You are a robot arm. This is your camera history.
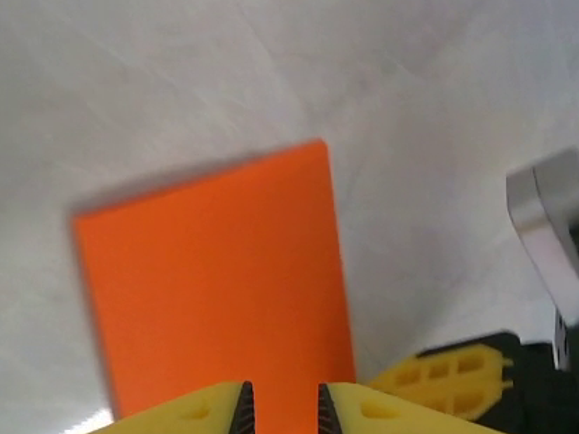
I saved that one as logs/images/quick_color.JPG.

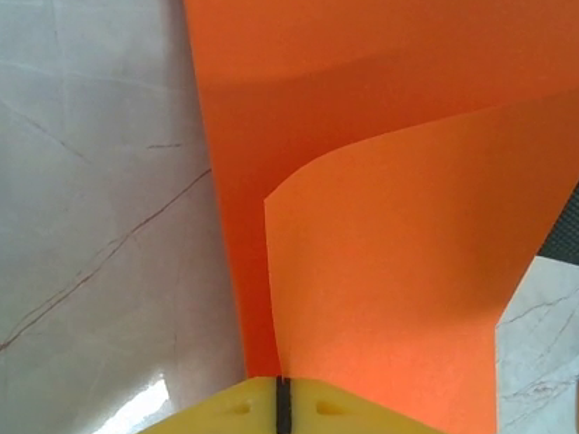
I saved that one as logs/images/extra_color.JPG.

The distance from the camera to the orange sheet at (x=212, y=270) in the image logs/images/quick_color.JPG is 6.4 inches.
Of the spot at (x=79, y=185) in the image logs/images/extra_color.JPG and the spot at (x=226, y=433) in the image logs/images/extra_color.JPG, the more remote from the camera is the spot at (x=79, y=185) in the image logs/images/extra_color.JPG.
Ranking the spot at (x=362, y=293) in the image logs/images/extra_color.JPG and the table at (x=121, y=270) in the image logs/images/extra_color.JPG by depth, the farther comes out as the spot at (x=362, y=293) in the image logs/images/extra_color.JPG.
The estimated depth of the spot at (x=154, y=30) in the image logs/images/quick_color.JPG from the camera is 5.6 inches.
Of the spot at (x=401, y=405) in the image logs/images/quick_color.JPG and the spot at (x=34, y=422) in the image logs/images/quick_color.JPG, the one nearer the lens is the spot at (x=401, y=405) in the image logs/images/quick_color.JPG.
